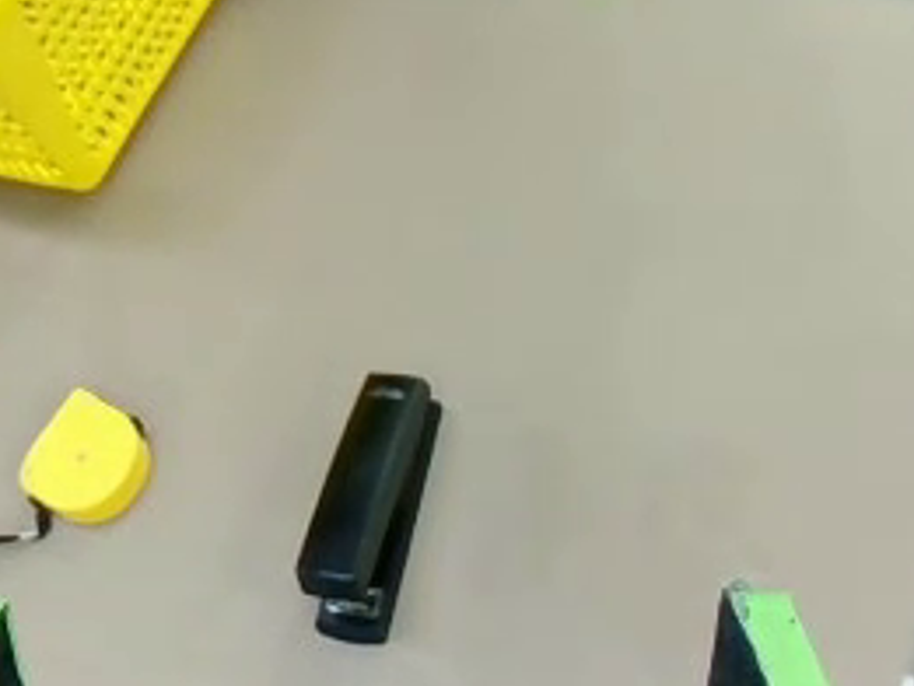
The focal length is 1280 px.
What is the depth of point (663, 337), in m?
0.590
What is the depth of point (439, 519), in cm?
56.5
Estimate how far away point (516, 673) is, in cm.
51.5
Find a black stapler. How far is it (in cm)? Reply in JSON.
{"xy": [372, 491], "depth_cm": 53.5}
